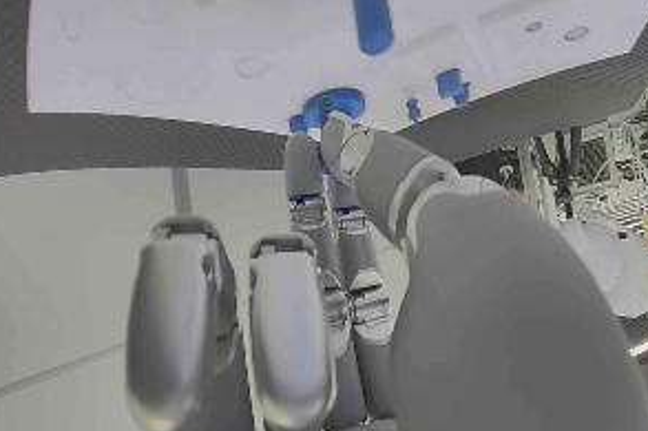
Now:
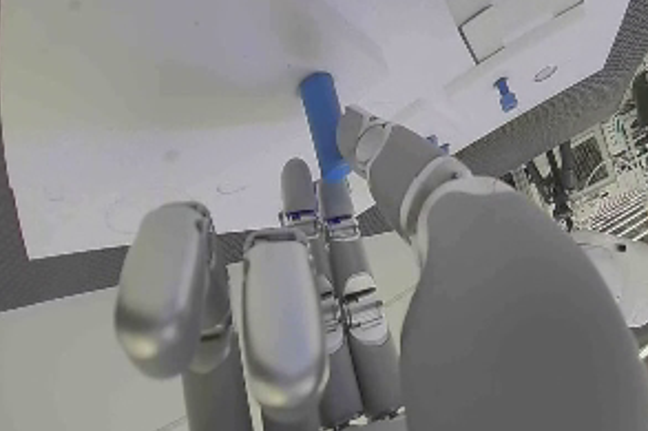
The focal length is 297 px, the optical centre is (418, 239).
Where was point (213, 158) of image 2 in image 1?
[242, 22]
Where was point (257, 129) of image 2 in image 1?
[293, 0]
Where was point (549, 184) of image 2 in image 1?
[554, 167]
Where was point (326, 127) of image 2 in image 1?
[371, 6]
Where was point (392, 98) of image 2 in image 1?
[429, 9]
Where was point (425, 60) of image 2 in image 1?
out of view
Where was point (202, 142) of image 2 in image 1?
out of view
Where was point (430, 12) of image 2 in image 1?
out of view
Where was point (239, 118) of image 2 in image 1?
out of view
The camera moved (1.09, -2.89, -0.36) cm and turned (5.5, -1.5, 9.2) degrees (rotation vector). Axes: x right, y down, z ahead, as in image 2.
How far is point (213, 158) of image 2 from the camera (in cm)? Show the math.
Match in image 1: (242, 22)
Lens distortion: too large to triangulate
Estimated depth ≈ 14.2 cm
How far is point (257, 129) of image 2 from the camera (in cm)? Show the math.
Match in image 1: (293, 0)
Lens distortion: too large to triangulate
Estimated depth ≈ 14.4 cm
